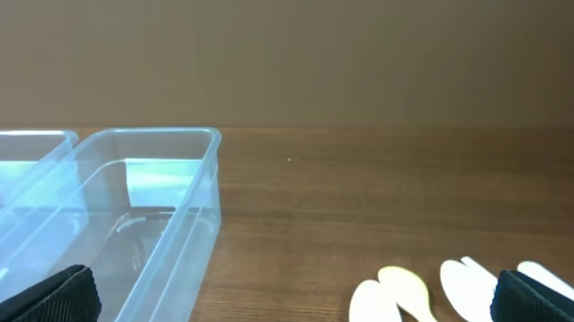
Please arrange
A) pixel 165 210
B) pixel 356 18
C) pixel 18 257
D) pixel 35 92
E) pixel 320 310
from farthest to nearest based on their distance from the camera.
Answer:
pixel 35 92
pixel 356 18
pixel 165 210
pixel 18 257
pixel 320 310

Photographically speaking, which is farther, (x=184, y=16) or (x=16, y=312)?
(x=184, y=16)

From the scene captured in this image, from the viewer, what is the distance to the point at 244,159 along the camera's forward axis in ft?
1.77

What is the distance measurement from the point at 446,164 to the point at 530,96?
0.600 ft

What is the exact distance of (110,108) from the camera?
654mm

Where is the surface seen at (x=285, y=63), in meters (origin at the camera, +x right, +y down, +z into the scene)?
(-0.002, -0.140, 0.581)

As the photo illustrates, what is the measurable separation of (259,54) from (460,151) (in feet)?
1.00

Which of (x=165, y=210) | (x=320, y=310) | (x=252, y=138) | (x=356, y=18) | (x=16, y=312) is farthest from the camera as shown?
(x=252, y=138)

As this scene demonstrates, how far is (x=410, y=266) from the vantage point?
35.7 centimetres

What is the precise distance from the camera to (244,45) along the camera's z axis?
57.5cm

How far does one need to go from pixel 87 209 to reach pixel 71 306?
1.182 feet

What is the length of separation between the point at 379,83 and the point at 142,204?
35.6 cm

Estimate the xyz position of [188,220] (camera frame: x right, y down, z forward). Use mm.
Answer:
(-73, 44, 308)

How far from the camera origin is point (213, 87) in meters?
0.61

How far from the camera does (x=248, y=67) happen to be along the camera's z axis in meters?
0.59

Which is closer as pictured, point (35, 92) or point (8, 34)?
point (8, 34)

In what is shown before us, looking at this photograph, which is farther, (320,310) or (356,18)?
(356,18)

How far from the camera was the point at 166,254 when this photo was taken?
264 mm

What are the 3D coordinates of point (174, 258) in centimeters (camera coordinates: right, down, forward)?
(-7.6, 6.5, 28.0)

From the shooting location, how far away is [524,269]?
1.118ft

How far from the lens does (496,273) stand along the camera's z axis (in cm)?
34.3

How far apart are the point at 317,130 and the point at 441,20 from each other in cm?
22.7

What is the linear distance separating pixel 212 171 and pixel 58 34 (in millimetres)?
412
